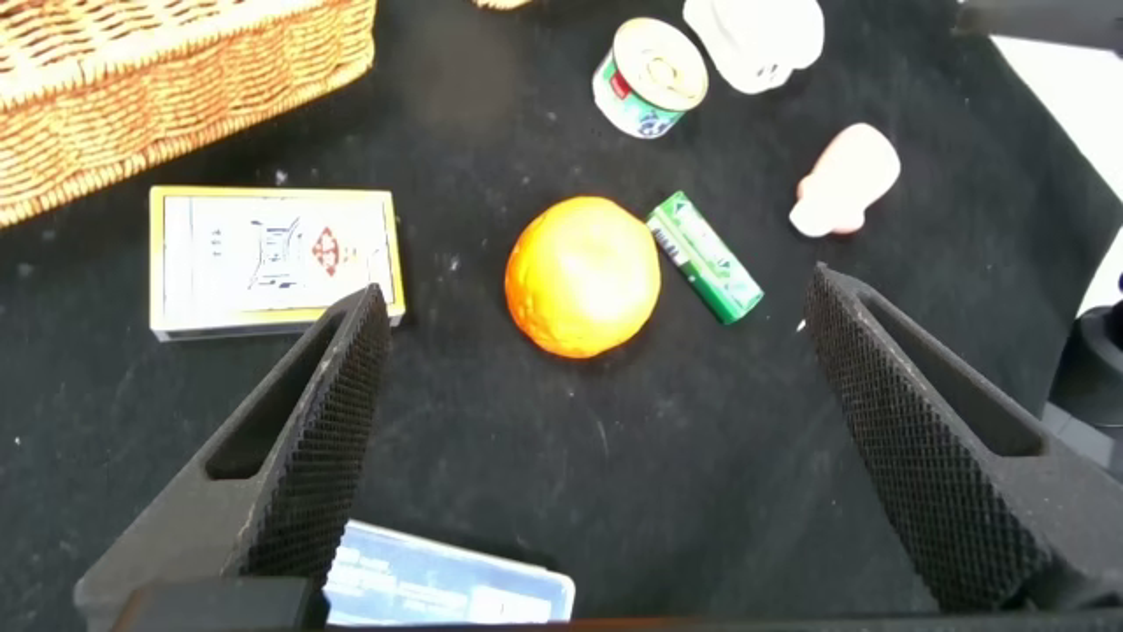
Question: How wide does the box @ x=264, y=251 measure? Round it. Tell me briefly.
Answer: Roughly 6cm.

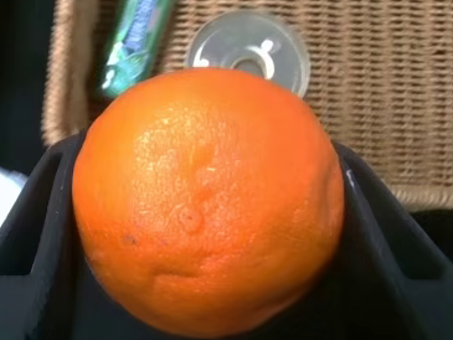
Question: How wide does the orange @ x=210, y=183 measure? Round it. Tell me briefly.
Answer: Roughly 6cm.

